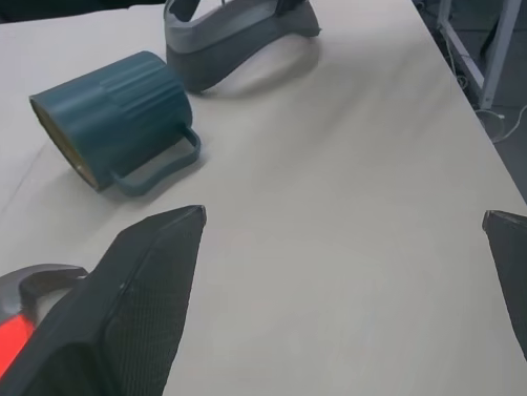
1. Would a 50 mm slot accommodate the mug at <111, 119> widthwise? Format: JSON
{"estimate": false}
